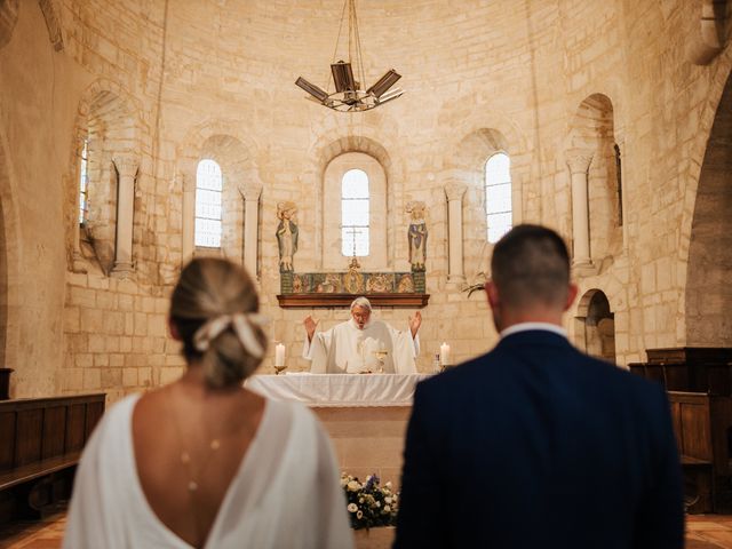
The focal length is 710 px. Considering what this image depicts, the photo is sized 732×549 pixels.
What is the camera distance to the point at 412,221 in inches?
537

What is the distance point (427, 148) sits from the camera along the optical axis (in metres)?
13.9

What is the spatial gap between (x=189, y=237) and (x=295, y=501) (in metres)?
11.7

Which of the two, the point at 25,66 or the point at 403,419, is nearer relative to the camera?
the point at 403,419

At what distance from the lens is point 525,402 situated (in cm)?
157

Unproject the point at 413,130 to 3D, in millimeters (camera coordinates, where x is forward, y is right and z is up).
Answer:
(13977, 928, 2806)

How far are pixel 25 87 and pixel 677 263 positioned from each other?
8.47 metres

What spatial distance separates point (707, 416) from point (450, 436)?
6.25 m

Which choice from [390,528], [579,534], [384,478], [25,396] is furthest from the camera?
[25,396]

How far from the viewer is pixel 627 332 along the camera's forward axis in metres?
10.4

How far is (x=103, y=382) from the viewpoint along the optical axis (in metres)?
11.1

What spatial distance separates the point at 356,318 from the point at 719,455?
3.76 m

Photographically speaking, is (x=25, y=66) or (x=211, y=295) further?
(x=25, y=66)

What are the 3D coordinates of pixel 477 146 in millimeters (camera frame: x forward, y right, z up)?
(13914, 2170, 2482)

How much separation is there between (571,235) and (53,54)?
8.47 meters

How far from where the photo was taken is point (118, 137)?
481 inches

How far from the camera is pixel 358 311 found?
24.3 ft

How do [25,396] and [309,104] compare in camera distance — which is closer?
[25,396]

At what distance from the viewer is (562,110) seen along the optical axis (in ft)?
40.7

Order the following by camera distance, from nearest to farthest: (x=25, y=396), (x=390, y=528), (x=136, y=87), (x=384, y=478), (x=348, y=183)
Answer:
(x=390, y=528) < (x=384, y=478) < (x=25, y=396) < (x=136, y=87) < (x=348, y=183)

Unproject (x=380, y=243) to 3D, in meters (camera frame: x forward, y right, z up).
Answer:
(14.41, 0.29, 0.63)

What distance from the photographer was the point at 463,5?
13828 millimetres

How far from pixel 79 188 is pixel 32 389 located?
10.8 ft
